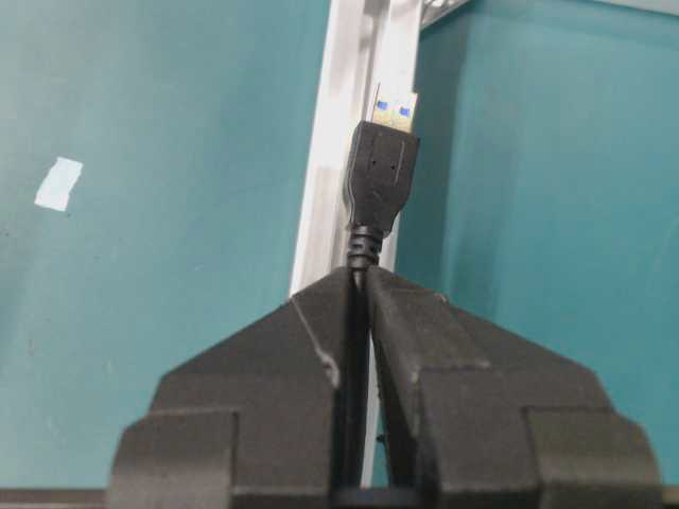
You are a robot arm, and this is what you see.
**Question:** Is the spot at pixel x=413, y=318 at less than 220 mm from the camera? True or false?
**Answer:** true

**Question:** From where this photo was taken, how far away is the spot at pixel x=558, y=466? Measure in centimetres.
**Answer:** approx. 6.7 cm

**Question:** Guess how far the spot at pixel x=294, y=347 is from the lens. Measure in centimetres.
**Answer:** approx. 9.2 cm

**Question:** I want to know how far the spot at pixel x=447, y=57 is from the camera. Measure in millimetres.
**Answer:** approx. 252 mm

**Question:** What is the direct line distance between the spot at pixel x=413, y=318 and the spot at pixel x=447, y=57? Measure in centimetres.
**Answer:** approx. 17.1 cm

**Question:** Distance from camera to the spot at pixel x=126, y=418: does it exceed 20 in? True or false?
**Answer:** false

